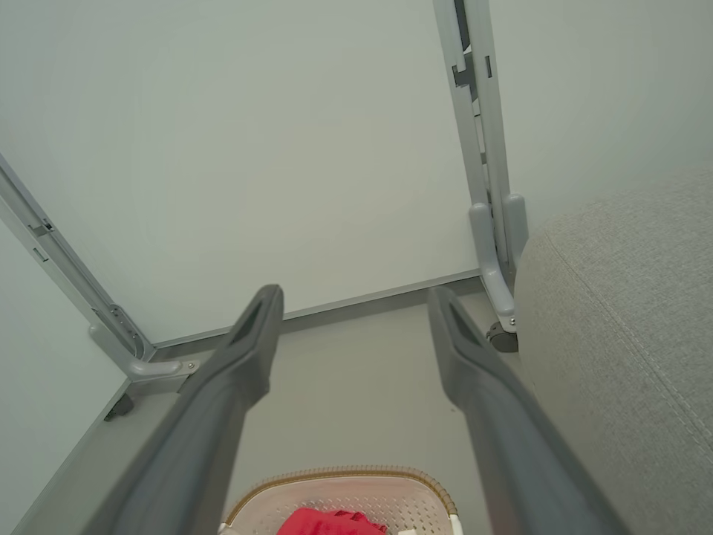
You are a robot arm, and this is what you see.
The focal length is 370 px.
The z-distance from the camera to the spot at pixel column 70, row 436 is 75 cm.
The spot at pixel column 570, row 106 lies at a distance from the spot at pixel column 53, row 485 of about 125 cm.
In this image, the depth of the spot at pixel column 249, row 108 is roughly 69 cm.
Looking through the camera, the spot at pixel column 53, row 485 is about 70 cm away.
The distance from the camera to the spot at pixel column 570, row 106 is 66 cm.
